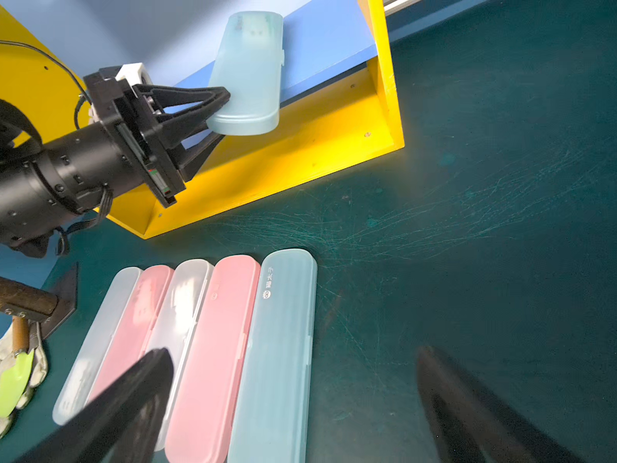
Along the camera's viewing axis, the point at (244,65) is 27.6 cm out.
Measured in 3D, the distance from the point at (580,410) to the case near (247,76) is 37.6 cm.
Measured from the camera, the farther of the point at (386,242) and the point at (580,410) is the point at (386,242).
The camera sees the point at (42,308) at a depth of 50.2 cm.
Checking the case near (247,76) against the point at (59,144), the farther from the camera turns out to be the case near (247,76).
